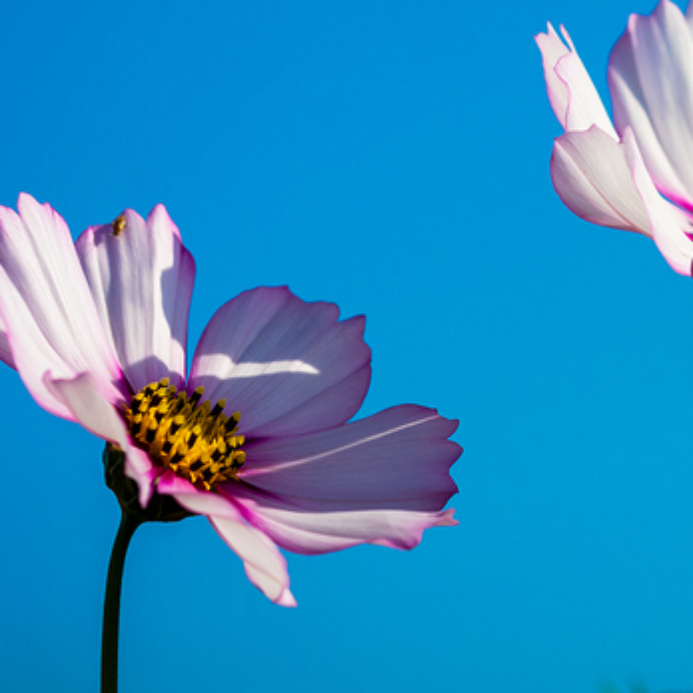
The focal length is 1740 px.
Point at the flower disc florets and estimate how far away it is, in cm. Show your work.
Position in the image: (186, 434)
Edge pixels: (132, 398), (238, 470)
Apparent size = sqrt((238 - 132)^2 + (470 - 398)^2) = 128 px
Physical size: about 1.5 cm
Depth = focal length * physical size / apparent size = 1740 * 1.5 / 128 = 20.4 cm
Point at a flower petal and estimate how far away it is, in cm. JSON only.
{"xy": [678, 100], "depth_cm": 22.3}
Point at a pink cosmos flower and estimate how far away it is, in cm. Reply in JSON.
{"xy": [236, 366], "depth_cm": 21.2}
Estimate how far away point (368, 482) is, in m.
0.197
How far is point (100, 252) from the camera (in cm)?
20.4
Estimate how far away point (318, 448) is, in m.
0.202
